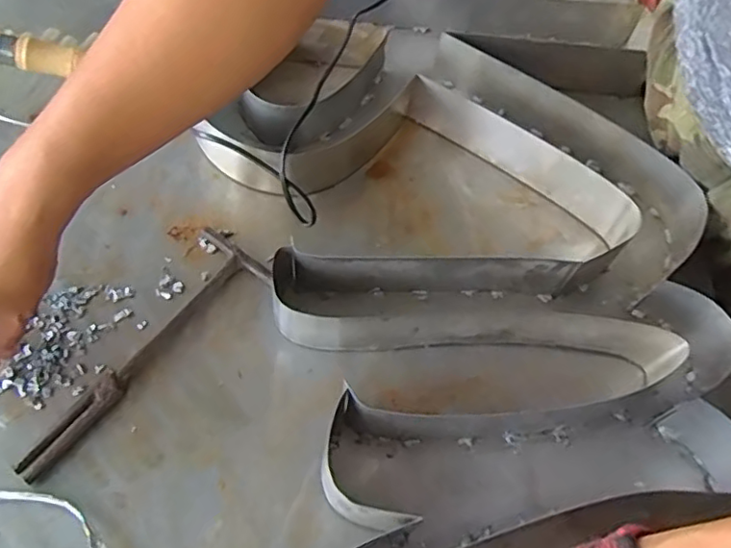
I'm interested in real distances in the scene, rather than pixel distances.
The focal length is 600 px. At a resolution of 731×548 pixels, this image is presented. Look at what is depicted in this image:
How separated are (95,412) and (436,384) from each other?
24.3 centimetres

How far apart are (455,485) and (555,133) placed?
13.25 inches

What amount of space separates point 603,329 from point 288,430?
0.23 m

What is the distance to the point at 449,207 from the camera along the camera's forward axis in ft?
1.74

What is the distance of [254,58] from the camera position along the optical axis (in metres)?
0.34

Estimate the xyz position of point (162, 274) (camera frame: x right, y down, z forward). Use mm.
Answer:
(-165, 0, 466)

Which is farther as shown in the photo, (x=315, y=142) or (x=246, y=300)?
(x=315, y=142)

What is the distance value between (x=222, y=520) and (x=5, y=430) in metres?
0.17

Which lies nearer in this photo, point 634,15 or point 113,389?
point 113,389

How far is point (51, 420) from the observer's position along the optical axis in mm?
397

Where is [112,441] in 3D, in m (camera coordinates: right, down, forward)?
(-0.176, 0.116, 0.396)

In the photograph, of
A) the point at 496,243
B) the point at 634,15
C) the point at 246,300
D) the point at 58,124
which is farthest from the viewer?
the point at 634,15

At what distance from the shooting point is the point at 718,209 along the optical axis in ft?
1.59

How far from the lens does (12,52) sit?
521 mm

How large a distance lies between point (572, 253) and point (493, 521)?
230 mm

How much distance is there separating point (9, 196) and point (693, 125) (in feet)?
1.60

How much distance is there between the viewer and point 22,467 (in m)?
0.37

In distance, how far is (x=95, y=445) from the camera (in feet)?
1.29

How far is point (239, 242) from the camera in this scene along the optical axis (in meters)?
0.49

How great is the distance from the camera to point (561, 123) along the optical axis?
0.57 meters

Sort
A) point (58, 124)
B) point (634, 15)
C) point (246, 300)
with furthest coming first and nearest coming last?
point (634, 15), point (246, 300), point (58, 124)

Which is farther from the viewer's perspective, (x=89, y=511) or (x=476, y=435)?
(x=476, y=435)

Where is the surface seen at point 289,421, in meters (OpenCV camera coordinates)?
(-0.055, 0.103, 0.416)
